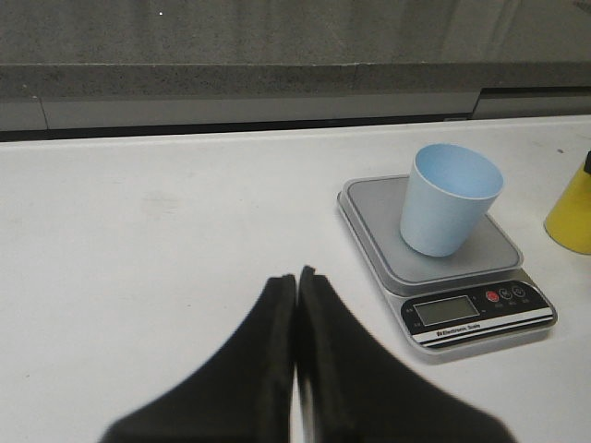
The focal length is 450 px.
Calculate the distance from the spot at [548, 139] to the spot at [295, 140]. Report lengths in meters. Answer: Close to 0.384 m.
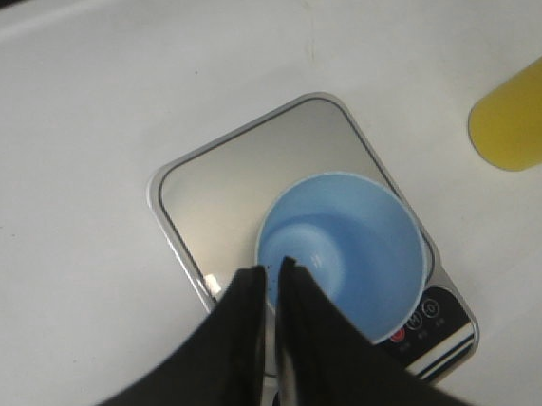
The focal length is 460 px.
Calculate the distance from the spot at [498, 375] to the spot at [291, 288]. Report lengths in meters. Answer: Close to 0.276 m.
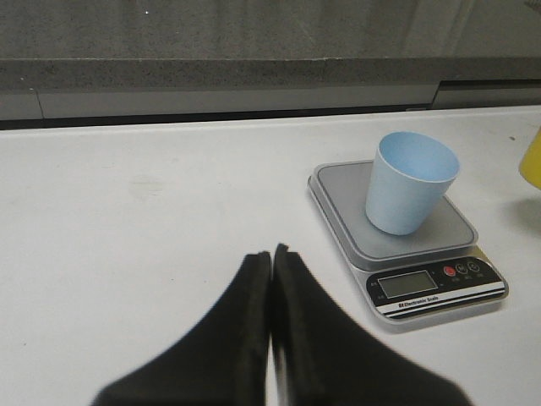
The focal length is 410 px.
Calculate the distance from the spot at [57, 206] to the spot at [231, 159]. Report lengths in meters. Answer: Close to 0.207 m.
